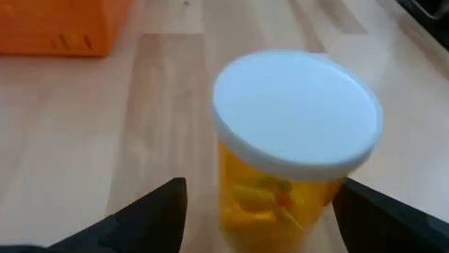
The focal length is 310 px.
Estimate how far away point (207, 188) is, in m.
0.134
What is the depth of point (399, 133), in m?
0.165
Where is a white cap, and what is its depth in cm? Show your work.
Location: (296, 109)
Edge pixels: (212, 99), (380, 131)
Apparent size = √((380 - 212)² + (131 - 99)²) = 171 px
Actual size ≈ 4.0 cm
Depth = focal length · actual size / apparent size = 310 · 4.0 / 171 = 7.3 cm
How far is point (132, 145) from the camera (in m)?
0.148
